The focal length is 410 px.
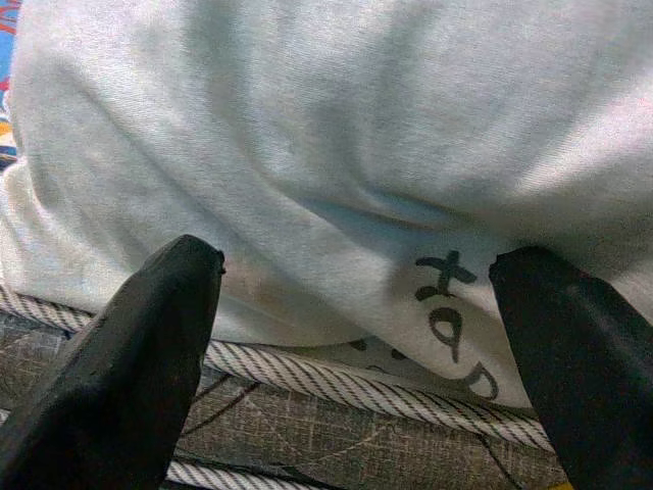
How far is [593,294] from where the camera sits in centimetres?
7.3

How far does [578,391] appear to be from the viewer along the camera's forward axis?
0.070 m

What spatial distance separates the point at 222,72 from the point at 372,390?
10.8cm

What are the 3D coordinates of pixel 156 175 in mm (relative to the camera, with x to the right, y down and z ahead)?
(-42, -17, 102)

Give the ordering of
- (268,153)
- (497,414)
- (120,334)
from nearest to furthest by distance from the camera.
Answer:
(120,334)
(268,153)
(497,414)

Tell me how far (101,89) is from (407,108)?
0.067 metres

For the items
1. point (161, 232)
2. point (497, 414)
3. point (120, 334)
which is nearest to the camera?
point (120, 334)

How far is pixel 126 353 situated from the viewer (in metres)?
0.060

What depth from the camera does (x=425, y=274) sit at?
108mm

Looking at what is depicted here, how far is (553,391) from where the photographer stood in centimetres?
7.8

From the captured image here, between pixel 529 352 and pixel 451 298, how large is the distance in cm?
2.8

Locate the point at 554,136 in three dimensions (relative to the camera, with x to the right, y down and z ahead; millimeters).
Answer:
(37, -17, 68)

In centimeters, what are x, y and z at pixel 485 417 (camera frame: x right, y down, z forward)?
(5.2, 5.7, 13.8)

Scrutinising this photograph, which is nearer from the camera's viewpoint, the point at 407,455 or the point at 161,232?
the point at 161,232

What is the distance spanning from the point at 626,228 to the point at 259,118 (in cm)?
7.1

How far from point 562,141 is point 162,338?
0.072m

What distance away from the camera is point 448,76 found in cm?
6.6

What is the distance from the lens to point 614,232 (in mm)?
78

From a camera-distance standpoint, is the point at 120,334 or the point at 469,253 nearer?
the point at 120,334

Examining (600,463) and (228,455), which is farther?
(228,455)

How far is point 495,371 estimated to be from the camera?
125 millimetres

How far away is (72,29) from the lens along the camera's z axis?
93 mm

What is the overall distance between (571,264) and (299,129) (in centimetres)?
6.1
